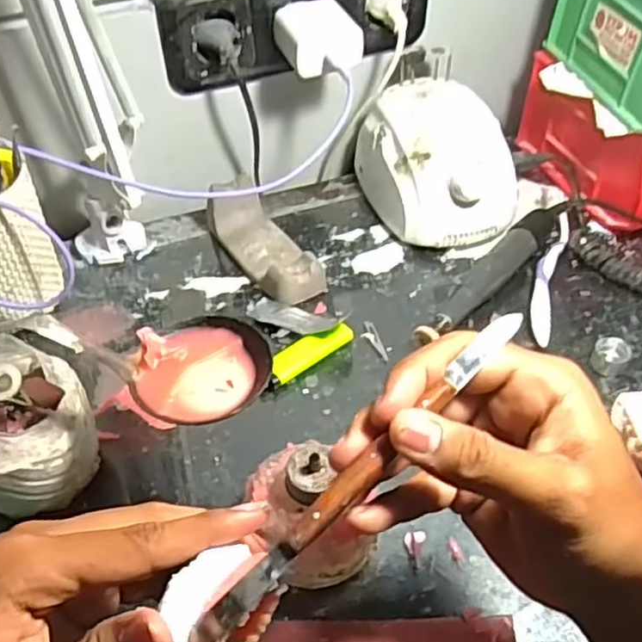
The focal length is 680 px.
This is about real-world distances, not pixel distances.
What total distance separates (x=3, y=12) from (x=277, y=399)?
314mm

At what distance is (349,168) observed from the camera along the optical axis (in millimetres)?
662

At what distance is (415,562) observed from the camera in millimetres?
376

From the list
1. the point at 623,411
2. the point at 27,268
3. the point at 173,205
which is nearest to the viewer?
the point at 623,411

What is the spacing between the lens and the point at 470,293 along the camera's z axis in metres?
0.503

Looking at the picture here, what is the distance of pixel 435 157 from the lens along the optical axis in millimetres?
546

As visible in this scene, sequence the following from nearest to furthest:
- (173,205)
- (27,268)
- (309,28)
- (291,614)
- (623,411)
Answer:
(291,614) → (623,411) → (27,268) → (309,28) → (173,205)

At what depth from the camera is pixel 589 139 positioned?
23.69 inches

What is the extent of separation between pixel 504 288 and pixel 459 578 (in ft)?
0.799

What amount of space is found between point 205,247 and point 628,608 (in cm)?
42.2

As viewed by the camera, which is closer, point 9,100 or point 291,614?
point 291,614

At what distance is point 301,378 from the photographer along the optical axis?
1.560ft

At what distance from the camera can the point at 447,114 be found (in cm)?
57.0

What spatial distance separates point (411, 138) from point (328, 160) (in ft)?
0.425

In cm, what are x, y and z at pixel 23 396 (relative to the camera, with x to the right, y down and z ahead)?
(-16.7, 4.3, 37.9)

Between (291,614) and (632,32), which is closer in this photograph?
(291,614)

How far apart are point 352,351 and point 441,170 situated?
6.33 inches

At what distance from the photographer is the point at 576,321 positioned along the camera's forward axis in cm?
51.3

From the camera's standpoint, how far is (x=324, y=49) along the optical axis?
528mm

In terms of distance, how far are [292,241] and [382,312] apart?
105 mm

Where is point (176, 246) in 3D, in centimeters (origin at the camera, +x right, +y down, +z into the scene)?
(-12.0, -6.0, 57.8)

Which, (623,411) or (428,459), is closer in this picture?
(428,459)

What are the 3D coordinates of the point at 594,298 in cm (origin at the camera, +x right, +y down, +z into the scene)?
(21.0, -1.6, 53.2)
